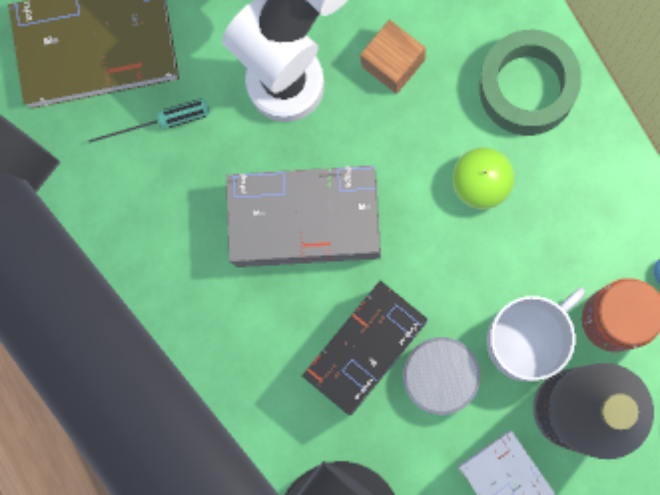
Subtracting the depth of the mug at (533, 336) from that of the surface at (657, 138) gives 2.8 feet.
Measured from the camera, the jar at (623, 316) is 3.9 feet away.
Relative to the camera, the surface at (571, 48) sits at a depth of 4.3 feet.
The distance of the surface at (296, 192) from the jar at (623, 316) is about 1.2 feet.
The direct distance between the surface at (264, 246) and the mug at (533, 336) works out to 1.0 feet.
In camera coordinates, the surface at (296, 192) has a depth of 4.2 feet.
